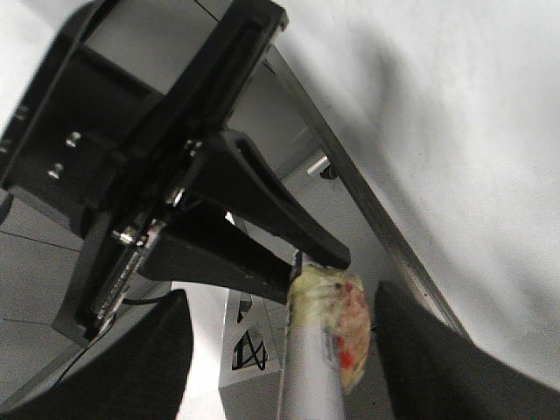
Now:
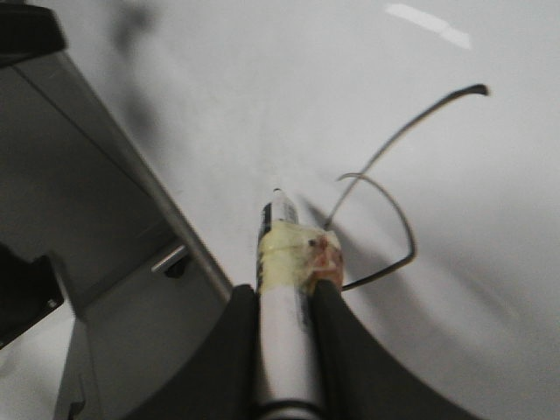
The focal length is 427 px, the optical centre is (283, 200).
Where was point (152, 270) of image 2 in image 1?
[308, 172]
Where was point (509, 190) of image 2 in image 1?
out of view
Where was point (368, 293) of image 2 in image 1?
out of view
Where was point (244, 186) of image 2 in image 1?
[407, 101]
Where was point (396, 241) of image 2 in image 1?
out of view
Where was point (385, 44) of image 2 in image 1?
out of view
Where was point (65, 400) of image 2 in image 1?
[238, 298]
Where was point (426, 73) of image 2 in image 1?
out of view
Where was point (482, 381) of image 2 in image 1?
out of view
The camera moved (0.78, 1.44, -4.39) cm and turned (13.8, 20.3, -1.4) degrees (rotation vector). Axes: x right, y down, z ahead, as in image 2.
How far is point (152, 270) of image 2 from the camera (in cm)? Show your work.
Match in image 1: (308, 172)
Lens distortion: small
With the camera's turn undone = (308, 172) rotated by (-13.8, -20.3, 1.4) degrees = (151, 277)
Shift in y = 277 - 270 = 7 px, too small to triangulate
Depth by eye ≈ 152.2 cm
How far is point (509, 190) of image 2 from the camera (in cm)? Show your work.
Match in image 1: out of view, so can't triangulate
Depth by eye ≈ 14.5 cm
